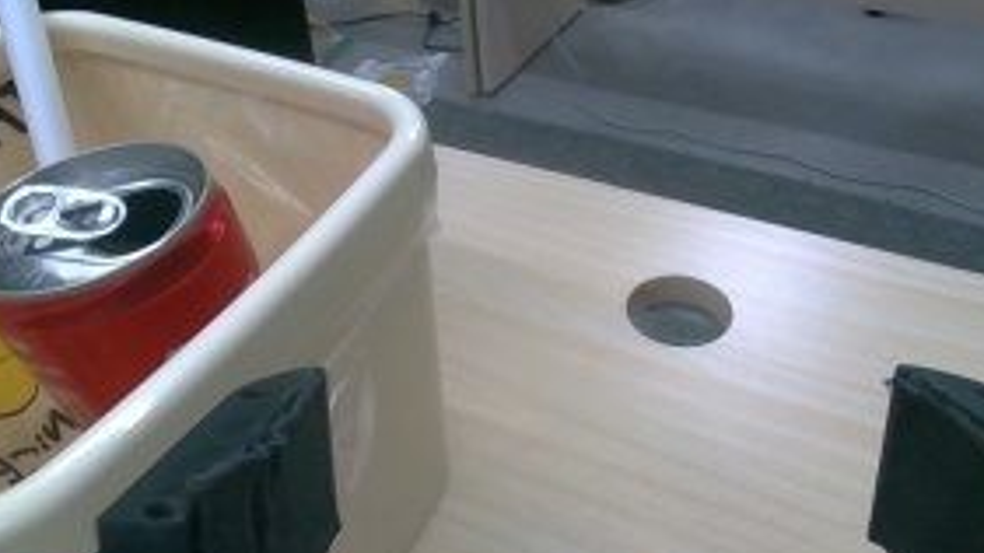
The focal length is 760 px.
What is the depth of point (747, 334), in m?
0.35
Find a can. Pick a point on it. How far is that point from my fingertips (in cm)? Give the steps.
Where the fingertips would meet: pixel (594, 412), depth ≈ 11.2 cm
Can: pixel (106, 257), depth ≈ 15.5 cm
Ahead = object depth - fingertip depth = 15.5 - 11.2 = 4.3 cm
Right of the fingertips ≈ -9.6 cm
Down from the fingertips ≈ -2.9 cm
Total distance = √(ahead² + right² + down²) = √(4.3² + (-9.6)² + (-2.9)²) = 10.9 cm
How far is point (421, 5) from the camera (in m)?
2.14
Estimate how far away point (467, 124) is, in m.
1.70
